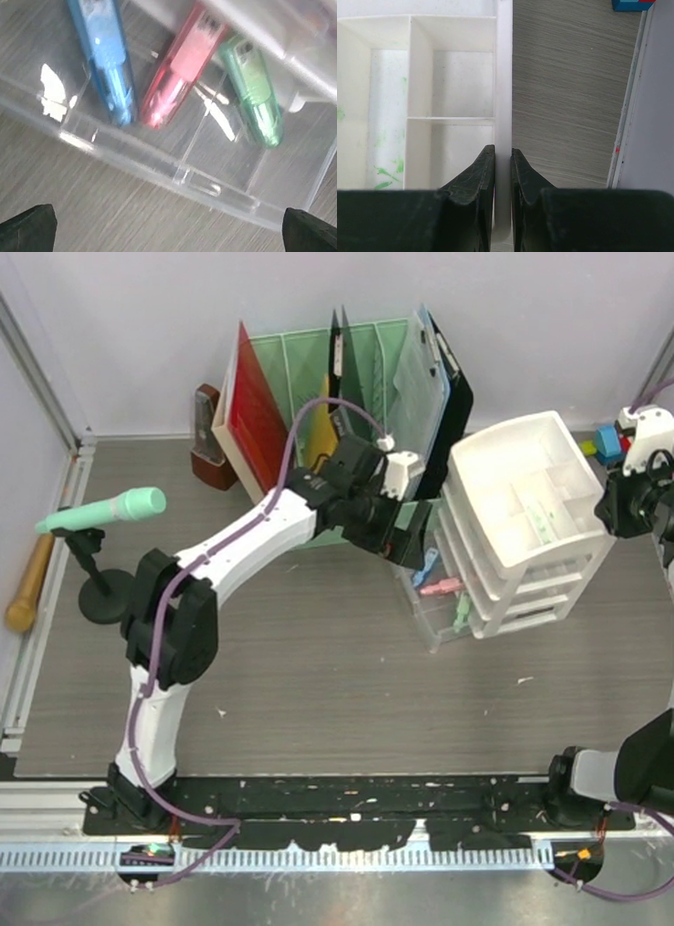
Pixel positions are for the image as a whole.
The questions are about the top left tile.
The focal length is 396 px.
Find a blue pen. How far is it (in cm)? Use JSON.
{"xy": [102, 46], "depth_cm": 22.9}
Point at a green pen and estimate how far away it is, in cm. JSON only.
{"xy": [253, 91], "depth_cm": 27.2}
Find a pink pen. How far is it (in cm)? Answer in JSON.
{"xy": [180, 68], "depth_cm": 24.3}
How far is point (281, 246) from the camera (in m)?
0.332
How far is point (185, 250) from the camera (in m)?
0.296
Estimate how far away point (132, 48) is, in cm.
25.3
